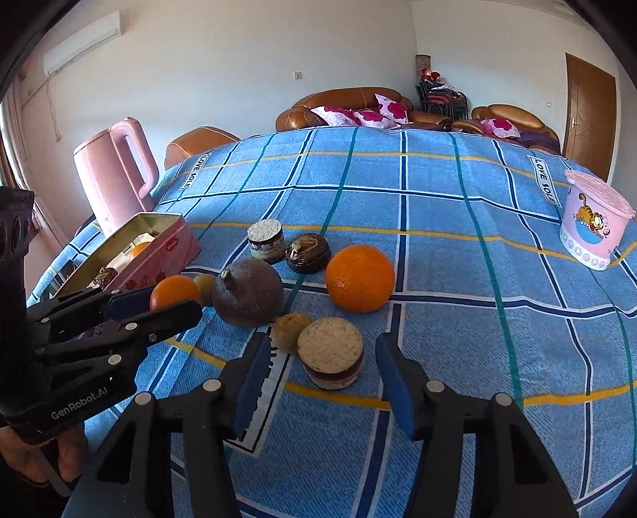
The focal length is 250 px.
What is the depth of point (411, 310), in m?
0.16
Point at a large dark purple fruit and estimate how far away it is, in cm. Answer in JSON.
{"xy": [249, 290], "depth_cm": 14.2}
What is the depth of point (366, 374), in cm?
13.1
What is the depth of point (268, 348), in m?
0.11
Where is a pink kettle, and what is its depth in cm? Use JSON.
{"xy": [118, 191], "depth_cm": 32.7}
